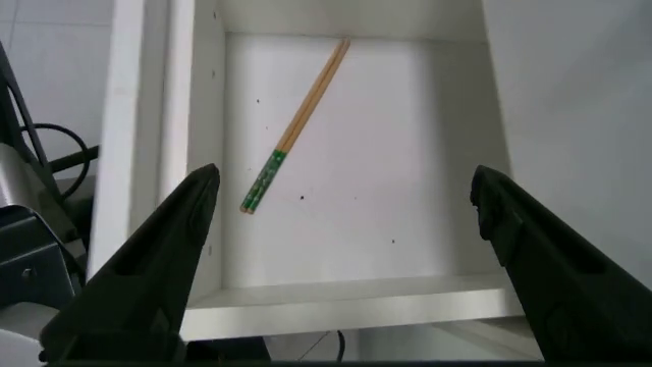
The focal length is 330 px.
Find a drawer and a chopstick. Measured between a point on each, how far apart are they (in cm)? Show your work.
Drawer: pixel (359, 253), depth ≈ 33.2 cm
Chopstick: pixel (295, 127), depth ≈ 35.7 cm
Gap across the image ≈ 14.5 cm
Depth gap = 35.7 - 33.2 = 2.5 cm
Distance = √(gap across the image² + depth gap²) = √(14.5² + 2.5²) = 14.7 cm
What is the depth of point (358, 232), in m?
0.337
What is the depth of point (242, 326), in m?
0.197
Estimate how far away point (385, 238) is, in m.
0.337
